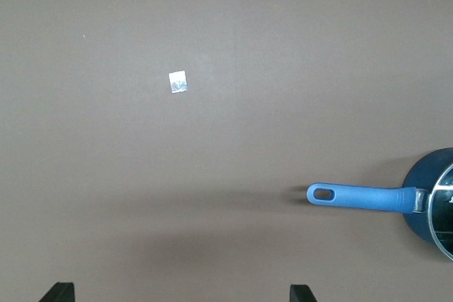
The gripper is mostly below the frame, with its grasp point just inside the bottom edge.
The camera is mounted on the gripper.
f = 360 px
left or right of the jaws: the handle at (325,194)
Pretty sure it's right.
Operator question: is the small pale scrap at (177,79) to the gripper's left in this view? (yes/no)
yes
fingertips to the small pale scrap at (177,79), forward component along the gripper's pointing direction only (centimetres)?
40.6 centimetres along the approach axis.
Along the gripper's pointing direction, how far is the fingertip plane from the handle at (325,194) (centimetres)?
Roughly 33.0 centimetres ahead of the tips.
